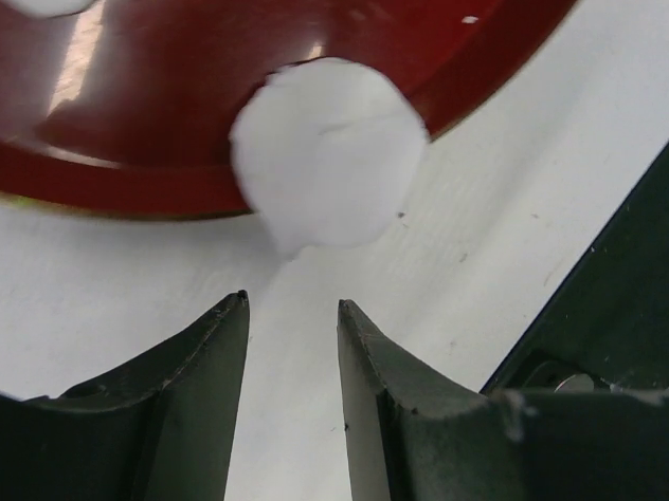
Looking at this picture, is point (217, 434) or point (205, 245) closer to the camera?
point (217, 434)

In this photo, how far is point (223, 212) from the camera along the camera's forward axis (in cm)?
15.5

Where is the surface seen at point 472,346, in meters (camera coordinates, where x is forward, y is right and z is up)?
(0.239, 0.071, -0.049)

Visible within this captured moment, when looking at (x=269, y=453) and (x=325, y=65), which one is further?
(x=269, y=453)

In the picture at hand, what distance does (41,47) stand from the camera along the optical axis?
0.424ft

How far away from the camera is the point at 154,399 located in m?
0.07

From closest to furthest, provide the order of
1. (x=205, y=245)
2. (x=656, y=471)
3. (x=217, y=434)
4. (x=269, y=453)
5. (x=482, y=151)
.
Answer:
(x=656, y=471) → (x=217, y=434) → (x=205, y=245) → (x=482, y=151) → (x=269, y=453)

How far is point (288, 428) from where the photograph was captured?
0.728 ft

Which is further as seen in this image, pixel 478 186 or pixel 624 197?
pixel 624 197

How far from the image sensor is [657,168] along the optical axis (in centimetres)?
23.1

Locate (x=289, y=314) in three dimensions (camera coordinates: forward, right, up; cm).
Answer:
(19.6, -2.0, -2.8)

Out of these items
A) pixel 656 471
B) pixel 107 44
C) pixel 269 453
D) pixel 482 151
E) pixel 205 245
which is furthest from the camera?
pixel 269 453

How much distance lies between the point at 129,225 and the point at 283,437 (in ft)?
0.42

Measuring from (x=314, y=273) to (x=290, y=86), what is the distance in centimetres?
8.2

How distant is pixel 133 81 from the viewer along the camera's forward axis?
5.51 inches

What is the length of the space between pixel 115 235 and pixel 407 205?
0.11m

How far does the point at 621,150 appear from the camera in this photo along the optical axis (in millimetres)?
219

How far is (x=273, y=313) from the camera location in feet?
0.64

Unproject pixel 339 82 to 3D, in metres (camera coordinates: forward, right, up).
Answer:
(0.135, 0.001, 0.049)

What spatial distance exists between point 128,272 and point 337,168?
8.9 centimetres

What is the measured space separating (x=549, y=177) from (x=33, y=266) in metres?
0.21

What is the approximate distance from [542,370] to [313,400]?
0.13 metres

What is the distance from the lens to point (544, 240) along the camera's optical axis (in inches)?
8.89
